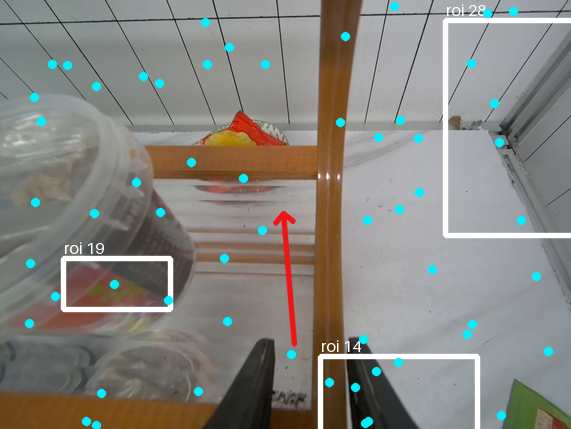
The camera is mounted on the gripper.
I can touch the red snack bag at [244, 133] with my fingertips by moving 9.0cm to the left, 3.7cm up and 25.6cm forward.
